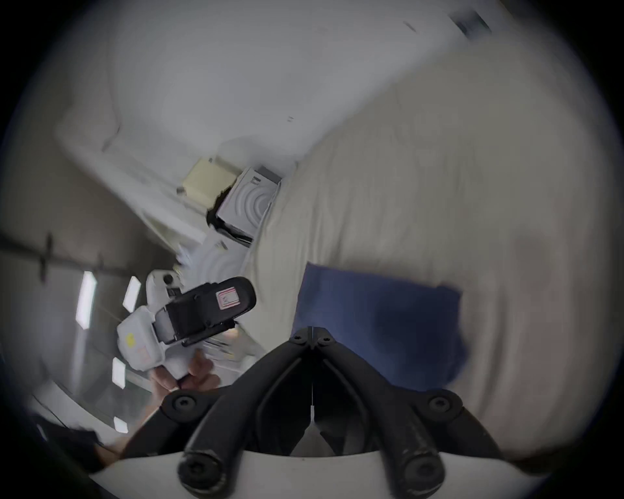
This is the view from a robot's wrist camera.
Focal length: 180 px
Input: Compared with point (168, 311), is point (174, 140) closer to the camera? (Y/N)
Output: N.
Input: how far between point (272, 114) and point (168, 311)
[centimetres] Roughly is fine. Reply in plain English.
Output: ~140 centimeters
Input: Say whether point (222, 143) is located less than 330 centimeters from the camera that shot this. (Y/N)
Output: Y.
Input: 85 centimeters — is point (272, 114) closer than that to the camera? (Y/N)
Output: N.
Input: Which lies at a shorter distance from the camera: point (150, 232) or point (413, 158)? Reply in plain English.
Output: Point (413, 158) is in front.
Input: I want to know how far point (174, 140) is from point (222, 143). [centimetres] Roughly is fine. Reply in plain English.
Output: Best guess: 71 centimeters.
Input: Tell me if point (175, 157) is beyond 300 centimeters from the camera. (Y/N)
Output: N.
